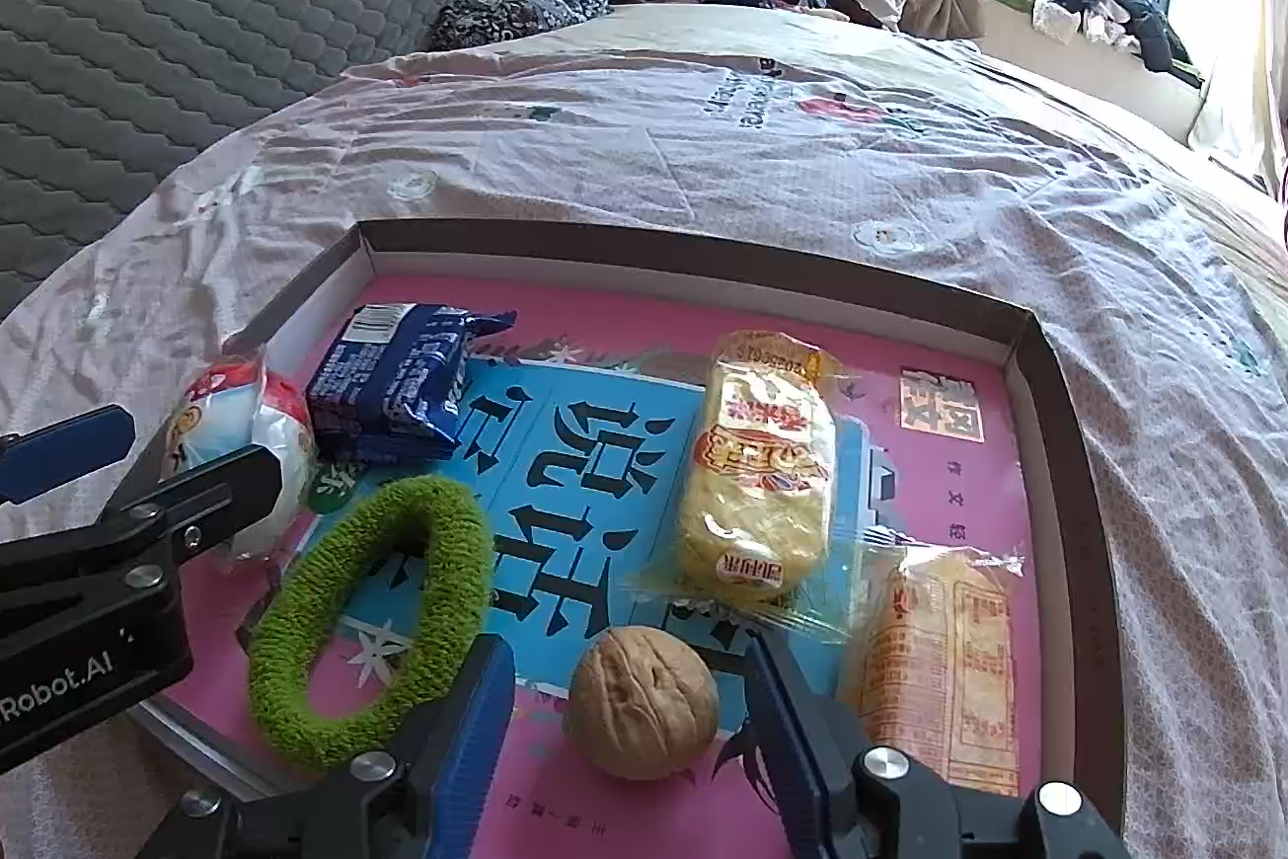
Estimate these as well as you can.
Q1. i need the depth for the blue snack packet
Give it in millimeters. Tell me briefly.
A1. 183 mm from the camera.

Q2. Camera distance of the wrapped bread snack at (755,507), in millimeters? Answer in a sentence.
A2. I'd estimate 145 mm.

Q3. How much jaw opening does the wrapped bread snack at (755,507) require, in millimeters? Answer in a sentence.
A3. It measures about 38 mm.

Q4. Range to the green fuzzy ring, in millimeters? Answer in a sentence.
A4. The green fuzzy ring sits about 151 mm away.

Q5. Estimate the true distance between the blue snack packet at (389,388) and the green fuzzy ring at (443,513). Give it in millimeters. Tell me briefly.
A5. 59 mm

